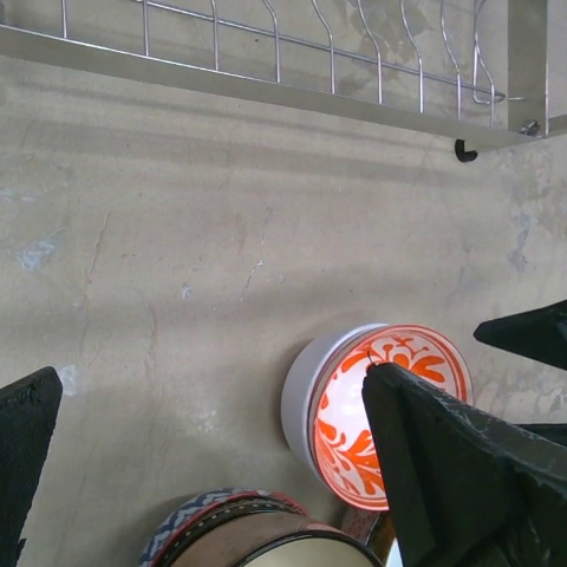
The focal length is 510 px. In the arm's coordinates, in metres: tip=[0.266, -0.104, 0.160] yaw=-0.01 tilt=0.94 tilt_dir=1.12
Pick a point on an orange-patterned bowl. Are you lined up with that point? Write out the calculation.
Orange-patterned bowl: at (411, 345)
Where the gripper would land if it went straight down: (93, 330)
Error right in the image ≈ 0.187 m
Error up in the image ≈ -0.013 m
Image right, in the arm's axes = (cos(yaw), sin(yaw)) = (cos(-0.01), sin(-0.01)) = (1.000, -0.010)
Image up, in the arm's axes = (-sin(yaw), cos(yaw)) = (0.010, 1.000)
Move = error right × image right + error up × image up = 0.187 × (1.000, -0.010) + (-0.013) × (0.010, 1.000) = (0.187, -0.015) m
Goal = tip + move = (0.266, -0.104) + (0.187, -0.015) = (0.453, -0.119) m
Distance to move = √(0.187² + (-0.015)²) = 0.188 m
Lined up (within 0.02 m)? 0.188 ≥ 0.02, so no
